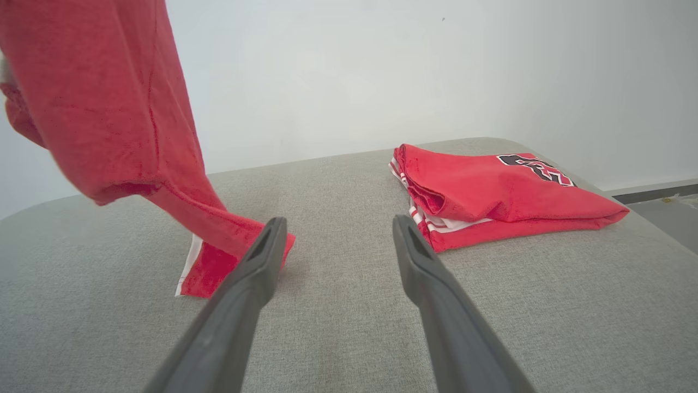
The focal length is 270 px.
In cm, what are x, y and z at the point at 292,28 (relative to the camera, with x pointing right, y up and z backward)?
(-11.6, 37.7, -53.4)

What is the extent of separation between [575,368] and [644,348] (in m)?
0.057

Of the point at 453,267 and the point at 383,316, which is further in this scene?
the point at 453,267

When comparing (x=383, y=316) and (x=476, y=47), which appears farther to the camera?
(x=476, y=47)

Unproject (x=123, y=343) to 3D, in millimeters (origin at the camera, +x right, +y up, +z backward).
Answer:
(-191, -108, -218)

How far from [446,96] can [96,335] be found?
70.5 cm

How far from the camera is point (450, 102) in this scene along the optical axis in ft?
2.042

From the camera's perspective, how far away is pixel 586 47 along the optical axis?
0.566m

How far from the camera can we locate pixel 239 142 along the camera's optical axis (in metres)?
0.650

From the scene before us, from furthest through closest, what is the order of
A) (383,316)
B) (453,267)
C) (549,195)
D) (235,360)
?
(549,195), (453,267), (383,316), (235,360)

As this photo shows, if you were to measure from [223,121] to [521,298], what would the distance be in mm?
662

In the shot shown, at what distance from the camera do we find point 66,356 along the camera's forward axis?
213mm

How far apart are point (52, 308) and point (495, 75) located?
821mm

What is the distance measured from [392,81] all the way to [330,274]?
50.5 centimetres

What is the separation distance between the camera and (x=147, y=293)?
0.834 feet

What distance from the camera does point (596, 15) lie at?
0.532 meters

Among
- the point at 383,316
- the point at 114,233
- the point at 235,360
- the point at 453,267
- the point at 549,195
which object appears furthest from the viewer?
the point at 114,233

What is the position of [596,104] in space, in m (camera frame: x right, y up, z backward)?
(0.602, 0.272, -0.633)

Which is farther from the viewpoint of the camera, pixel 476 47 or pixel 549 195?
pixel 476 47

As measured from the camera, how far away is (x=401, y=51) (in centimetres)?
56.3

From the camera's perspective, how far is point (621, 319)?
0.193 metres

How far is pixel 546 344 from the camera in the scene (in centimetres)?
18.6

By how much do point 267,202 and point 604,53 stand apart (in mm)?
794
